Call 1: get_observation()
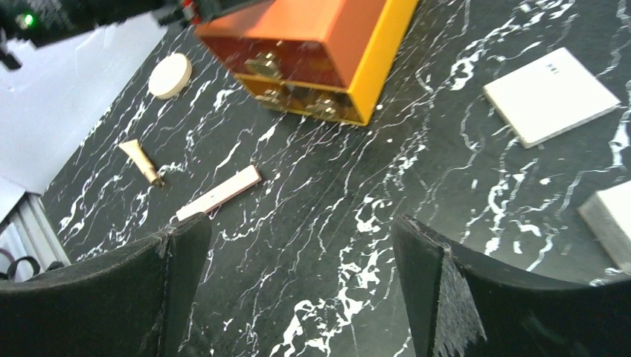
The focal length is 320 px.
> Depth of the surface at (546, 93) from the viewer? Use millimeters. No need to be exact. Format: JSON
{"estimate_mm": 308}
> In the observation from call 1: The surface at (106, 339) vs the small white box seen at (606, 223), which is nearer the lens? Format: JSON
{"estimate": "surface at (106, 339)"}
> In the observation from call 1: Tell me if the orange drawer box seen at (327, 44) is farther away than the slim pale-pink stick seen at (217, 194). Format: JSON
{"estimate": false}
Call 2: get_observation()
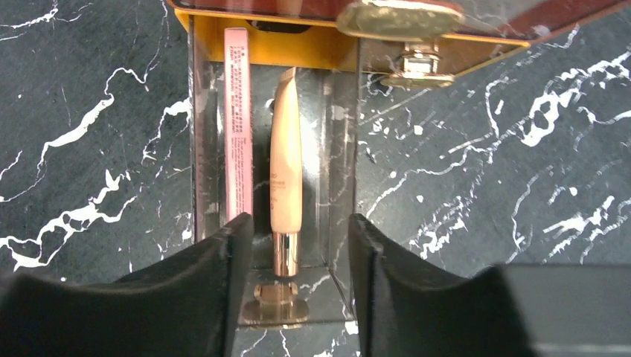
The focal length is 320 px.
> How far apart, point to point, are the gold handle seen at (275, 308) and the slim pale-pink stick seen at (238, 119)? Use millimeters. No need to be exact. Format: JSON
{"estimate_mm": 107}
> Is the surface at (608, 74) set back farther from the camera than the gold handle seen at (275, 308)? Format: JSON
{"estimate": true}
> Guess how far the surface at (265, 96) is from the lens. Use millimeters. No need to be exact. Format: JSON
{"estimate_mm": 212}
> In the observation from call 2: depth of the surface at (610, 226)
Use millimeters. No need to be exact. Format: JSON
{"estimate_mm": 254}
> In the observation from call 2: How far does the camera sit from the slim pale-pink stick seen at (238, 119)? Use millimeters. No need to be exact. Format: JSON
{"estimate_mm": 175}
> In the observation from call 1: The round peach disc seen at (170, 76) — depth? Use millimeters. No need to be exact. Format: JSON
{"estimate_mm": 565}
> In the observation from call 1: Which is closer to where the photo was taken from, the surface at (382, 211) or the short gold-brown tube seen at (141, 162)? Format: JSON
{"estimate": "surface at (382, 211)"}
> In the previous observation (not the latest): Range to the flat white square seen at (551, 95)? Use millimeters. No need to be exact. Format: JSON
{"estimate_mm": 305}
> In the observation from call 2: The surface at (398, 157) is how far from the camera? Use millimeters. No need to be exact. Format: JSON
{"estimate_mm": 227}
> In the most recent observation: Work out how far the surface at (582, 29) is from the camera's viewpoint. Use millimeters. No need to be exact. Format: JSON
{"estimate_mm": 238}
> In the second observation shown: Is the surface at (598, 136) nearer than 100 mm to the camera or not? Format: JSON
{"estimate": false}
